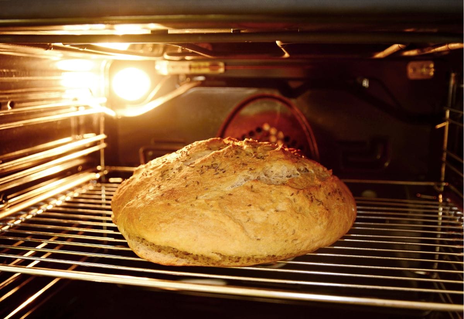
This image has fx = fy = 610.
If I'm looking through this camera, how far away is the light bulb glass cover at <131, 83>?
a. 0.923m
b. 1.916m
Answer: a
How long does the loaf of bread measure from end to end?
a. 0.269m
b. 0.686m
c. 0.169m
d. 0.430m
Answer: a
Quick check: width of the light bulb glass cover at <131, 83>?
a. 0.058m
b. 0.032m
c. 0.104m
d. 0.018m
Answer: a
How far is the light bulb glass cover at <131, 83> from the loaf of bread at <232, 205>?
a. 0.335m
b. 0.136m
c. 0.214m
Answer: a
